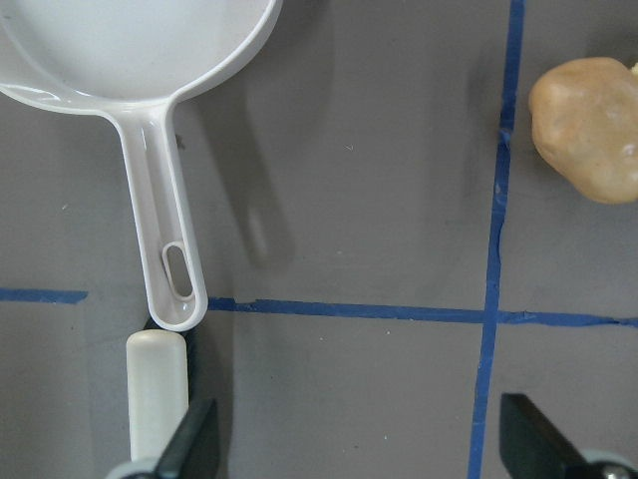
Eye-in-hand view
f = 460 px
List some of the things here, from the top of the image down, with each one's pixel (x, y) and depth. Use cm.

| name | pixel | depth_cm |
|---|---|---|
| white plastic pan | [128, 63] | 31.4 |
| beige lumpy toy food | [584, 112] | 27.1 |
| white plastic handle | [162, 222] | 26.5 |
| white plastic handle | [157, 366] | 30.1 |

